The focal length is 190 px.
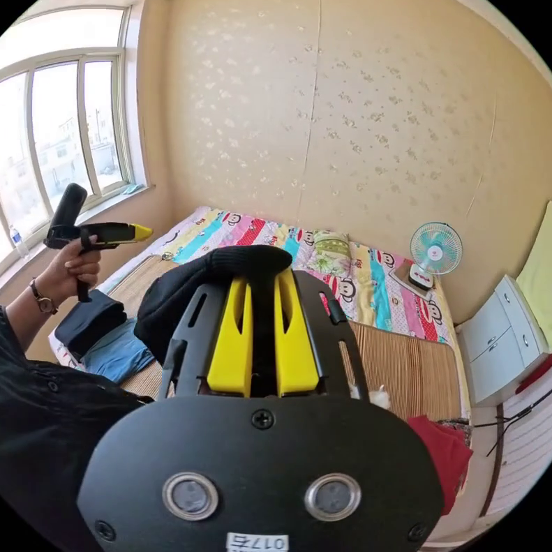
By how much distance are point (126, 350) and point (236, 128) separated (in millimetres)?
1694

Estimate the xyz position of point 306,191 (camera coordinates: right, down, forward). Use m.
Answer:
(0.254, -0.671, 1.470)

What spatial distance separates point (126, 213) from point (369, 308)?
2.021 meters

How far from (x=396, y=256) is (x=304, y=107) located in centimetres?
138.6

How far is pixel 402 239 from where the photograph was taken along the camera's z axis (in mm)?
1442

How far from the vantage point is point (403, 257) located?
1.519 metres

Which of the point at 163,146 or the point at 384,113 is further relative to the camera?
the point at 163,146

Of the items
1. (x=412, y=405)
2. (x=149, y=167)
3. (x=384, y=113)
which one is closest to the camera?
(x=412, y=405)

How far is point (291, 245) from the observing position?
1.459m

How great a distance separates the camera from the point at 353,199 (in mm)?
1394

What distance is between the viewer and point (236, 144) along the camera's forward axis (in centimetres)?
138.0

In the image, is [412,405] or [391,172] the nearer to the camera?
[412,405]

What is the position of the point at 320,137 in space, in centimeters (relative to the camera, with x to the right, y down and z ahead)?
(34.3, -99.6, 118.6)

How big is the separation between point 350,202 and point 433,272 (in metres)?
0.820

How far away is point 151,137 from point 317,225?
1.757 metres

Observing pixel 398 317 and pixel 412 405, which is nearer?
pixel 412 405

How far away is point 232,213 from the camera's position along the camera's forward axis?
176.1 centimetres

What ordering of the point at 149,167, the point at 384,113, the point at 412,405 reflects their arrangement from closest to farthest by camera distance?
the point at 412,405 → the point at 384,113 → the point at 149,167

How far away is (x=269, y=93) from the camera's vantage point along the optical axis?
41.95 inches

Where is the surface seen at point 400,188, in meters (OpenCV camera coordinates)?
(0.950, -0.642, 1.215)

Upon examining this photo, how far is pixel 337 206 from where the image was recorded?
1.463m

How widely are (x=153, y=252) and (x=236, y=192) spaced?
2.946 feet

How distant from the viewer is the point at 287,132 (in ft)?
4.022
